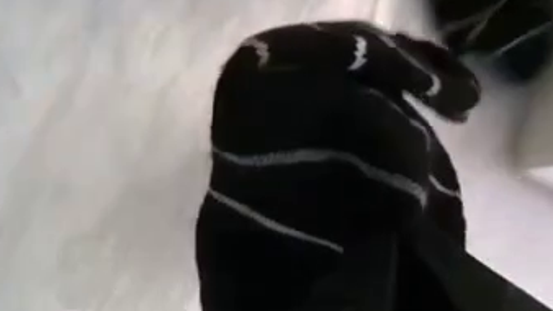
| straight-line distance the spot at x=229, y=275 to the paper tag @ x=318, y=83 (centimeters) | No paper tag visible. |
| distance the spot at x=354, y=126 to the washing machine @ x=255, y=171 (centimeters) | Not in frame. |
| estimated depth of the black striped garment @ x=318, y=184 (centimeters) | 11.7 |
